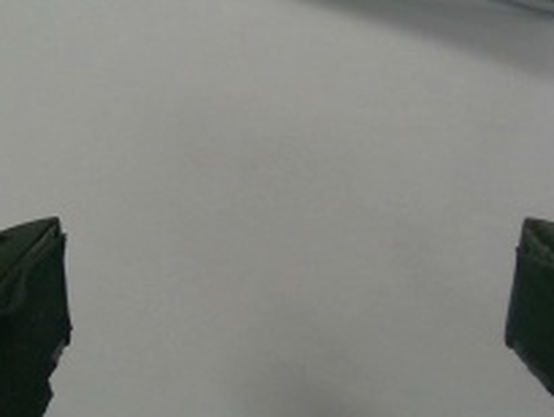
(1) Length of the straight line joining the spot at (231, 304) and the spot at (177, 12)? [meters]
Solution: Around 0.127 meters
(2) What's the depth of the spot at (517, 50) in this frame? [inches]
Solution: Around 8.7 inches
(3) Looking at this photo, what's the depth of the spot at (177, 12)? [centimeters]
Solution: Around 22.7 centimeters
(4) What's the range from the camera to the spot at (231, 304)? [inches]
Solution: Around 6.2 inches
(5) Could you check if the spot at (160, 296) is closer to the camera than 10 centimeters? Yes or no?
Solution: No
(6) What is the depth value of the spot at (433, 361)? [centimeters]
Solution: Around 15.0 centimeters
